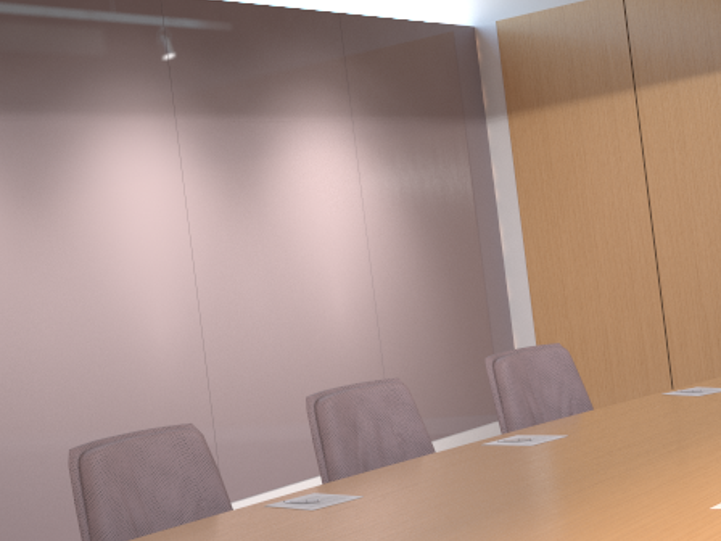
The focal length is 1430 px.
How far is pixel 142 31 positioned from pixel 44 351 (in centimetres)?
191

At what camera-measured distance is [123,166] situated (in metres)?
7.89

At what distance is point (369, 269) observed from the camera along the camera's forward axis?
9391 mm

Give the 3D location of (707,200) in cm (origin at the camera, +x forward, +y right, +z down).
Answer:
(949, 235, -47)

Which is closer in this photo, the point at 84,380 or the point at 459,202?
the point at 84,380

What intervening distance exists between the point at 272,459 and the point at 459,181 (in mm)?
2740

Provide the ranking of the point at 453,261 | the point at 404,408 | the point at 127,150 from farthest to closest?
the point at 453,261
the point at 127,150
the point at 404,408

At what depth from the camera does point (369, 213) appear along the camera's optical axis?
9445 mm

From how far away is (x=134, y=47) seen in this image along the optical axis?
8.02m

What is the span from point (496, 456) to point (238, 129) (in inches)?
184

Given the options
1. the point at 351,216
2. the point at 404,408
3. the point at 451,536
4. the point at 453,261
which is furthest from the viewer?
the point at 453,261

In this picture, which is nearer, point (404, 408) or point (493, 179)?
point (404, 408)

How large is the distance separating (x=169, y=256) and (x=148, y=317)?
377 mm

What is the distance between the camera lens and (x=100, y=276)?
770 cm

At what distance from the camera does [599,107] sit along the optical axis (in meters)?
9.96

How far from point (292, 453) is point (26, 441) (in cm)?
190

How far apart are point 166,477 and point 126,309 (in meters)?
3.51

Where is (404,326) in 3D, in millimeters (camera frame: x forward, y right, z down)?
(9621, 301, 372)

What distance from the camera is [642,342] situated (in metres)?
9.90

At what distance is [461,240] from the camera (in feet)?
33.5

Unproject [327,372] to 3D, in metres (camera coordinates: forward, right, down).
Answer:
(8.99, -0.20, 0.64)

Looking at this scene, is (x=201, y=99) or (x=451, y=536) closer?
(x=451, y=536)

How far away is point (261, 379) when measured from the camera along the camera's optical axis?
8543mm
